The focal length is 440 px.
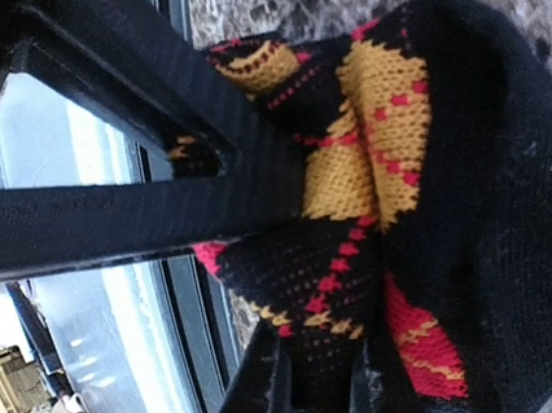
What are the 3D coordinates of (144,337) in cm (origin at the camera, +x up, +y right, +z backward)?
(-7.0, -7.0, -22.4)

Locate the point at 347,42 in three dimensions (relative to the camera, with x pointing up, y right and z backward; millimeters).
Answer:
(29, 13, -74)

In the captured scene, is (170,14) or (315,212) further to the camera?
(170,14)

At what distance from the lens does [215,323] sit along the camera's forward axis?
0.165 metres

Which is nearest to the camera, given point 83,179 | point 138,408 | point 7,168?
point 83,179

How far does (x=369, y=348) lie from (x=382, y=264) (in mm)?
16

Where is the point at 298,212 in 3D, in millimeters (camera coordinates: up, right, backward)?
(-1, 4, -76)

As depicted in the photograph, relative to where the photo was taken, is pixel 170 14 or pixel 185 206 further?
pixel 170 14

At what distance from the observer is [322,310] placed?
68 millimetres

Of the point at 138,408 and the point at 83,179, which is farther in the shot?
the point at 138,408

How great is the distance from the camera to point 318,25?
8.9 cm

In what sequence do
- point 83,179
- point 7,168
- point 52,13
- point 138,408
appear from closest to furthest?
point 52,13 → point 83,179 → point 138,408 → point 7,168

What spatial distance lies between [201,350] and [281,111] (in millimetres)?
134

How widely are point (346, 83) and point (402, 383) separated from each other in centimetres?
4.9

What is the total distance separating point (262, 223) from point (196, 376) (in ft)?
0.485

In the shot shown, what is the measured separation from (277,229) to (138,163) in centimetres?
11.6

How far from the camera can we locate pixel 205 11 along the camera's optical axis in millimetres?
117

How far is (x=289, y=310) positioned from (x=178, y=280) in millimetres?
115

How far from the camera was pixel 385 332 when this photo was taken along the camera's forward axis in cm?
6.8

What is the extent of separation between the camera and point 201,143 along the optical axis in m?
0.075

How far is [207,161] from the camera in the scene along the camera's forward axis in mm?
76

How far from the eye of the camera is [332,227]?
0.073 metres

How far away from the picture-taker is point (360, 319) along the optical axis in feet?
0.227
